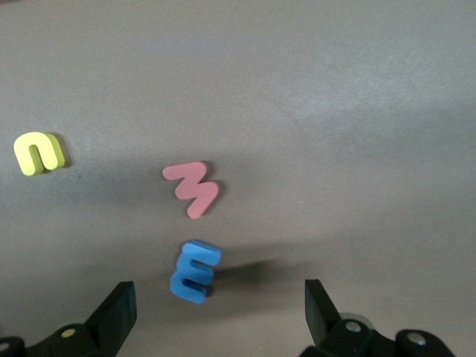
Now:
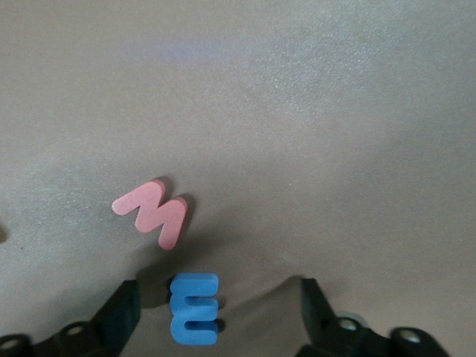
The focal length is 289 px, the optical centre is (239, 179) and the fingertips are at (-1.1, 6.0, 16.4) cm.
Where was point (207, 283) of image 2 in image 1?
[211, 254]
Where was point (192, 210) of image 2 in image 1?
[220, 195]
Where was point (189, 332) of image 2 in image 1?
[183, 287]
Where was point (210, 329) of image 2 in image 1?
[201, 291]
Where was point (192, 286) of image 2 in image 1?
[199, 253]
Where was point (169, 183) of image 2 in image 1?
[211, 168]
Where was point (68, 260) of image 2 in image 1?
[110, 200]
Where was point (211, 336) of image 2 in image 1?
[200, 297]
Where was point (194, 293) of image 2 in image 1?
[199, 258]
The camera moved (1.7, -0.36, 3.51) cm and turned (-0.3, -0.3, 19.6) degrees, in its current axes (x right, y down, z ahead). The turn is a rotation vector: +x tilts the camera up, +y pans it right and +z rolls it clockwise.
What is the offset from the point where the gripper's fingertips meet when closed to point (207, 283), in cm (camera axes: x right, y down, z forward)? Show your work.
Same point in image 1: (211, 254)
Lens distortion: small
Without the rotation = (211, 254) rotated by (0.3, 0.3, -19.6) degrees = (239, 257)
Shift in x = 239 - 207 = 32 px
Pixels from centre = 239 - 239 = 0 px
Depth = (focal length · move right - pixels from centre · move ahead) / shift = (289 · 1.7 - 0 · 3.51) / 32 = (491.3 - 0) / 32 = 491.3 / 32 = 15.4 cm
Right of the camera = (x - centre x) · depth / focal length = (207 - 239) · 15.4 / 289 = -1.7 cm
Down from the camera = (y - centre y) · depth / focal length = (283 - 179) · 15.4 / 289 = 5.5 cm
From the fingertips = (right, down, depth) - fingertips = (-1.7, 5.5, 15.4) - (-1.1, 6.0, 16.4) = (-0.6, -0.5, -1.0) cm
Between the fingers? yes
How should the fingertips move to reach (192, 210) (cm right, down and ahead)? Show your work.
Same point in image 1: (220, 195)
Lens distortion: small
Without the rotation = (220, 195) rotated by (0.3, 0.3, -19.6) degrees = (228, 199)
Shift in x = 228 - 192 = 36 px
Pixels from centre = 228 - 239 = -11 px
Depth = (focal length · move right - pixels from centre · move ahead) / shift = (289 · 1.7 - (-11) · 3.51) / 36 = (491.3 - (-38.61)) / 36 = 529.91 / 36 = 14.7 cm
Right of the camera = (x - centre x) · depth / focal length = (192 - 239) · 14.7 / 289 = -2.4 cm
Down from the camera = (y - centre y) · depth / focal length = (210 - 179) · 14.7 / 289 = 1.6 cm
From the fingertips = (right, down, depth) - fingertips = (-2.4, 1.6, 14.7) - (-1.1, 6.0, 16.4) = (-1.3, -4.4, -1.7) cm
Between the fingers? no
